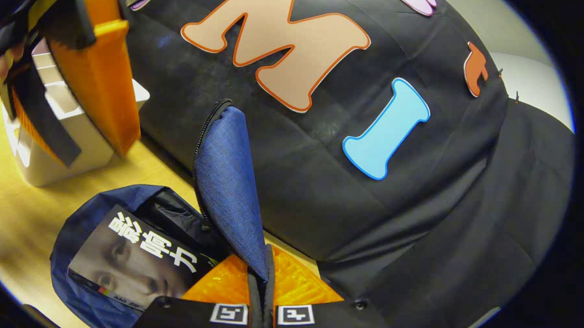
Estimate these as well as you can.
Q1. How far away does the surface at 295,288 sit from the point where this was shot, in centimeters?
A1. 8.4

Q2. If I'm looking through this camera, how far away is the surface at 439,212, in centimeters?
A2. 60.7

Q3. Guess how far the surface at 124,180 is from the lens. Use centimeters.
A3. 31.9

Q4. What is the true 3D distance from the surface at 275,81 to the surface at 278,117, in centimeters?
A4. 9.1

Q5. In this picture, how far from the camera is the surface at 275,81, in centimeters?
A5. 41.8

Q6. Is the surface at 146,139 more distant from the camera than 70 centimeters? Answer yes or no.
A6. no

